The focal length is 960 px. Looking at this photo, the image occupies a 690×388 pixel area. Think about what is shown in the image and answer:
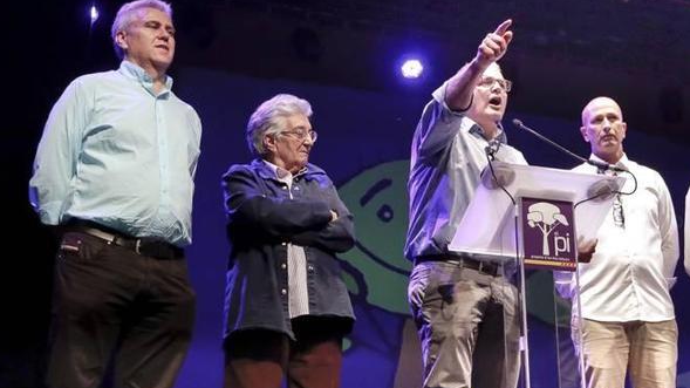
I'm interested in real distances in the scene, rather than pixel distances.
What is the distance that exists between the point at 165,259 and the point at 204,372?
6.42ft

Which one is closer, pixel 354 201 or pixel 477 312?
pixel 477 312

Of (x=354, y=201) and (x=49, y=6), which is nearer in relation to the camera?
(x=49, y=6)

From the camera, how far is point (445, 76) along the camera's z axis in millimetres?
5434

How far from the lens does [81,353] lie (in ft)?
8.54

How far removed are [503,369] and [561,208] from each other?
1.72ft

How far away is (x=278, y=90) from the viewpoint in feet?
16.7

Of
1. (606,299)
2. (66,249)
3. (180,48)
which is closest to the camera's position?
(66,249)

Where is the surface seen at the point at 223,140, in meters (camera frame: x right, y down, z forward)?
(-0.62, -0.27, 4.93)

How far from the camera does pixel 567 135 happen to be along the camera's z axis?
5.59 m

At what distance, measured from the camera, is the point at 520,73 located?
5621mm

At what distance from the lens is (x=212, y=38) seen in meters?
5.02

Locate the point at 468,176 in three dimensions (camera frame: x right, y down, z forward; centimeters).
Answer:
(41, -6, 318)

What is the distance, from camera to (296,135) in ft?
10.5

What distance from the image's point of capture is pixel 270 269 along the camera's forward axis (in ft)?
9.56

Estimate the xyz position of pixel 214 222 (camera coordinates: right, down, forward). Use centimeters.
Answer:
(-65, 14, 481)

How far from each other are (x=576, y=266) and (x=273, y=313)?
2.91 feet

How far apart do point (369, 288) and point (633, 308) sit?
1.90 meters

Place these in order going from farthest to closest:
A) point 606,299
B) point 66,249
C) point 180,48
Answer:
point 180,48 → point 606,299 → point 66,249

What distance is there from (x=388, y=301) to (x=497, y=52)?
254 centimetres

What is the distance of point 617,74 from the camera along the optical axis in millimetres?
5869

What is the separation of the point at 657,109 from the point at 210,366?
314cm

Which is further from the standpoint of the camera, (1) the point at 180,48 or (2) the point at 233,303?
(1) the point at 180,48
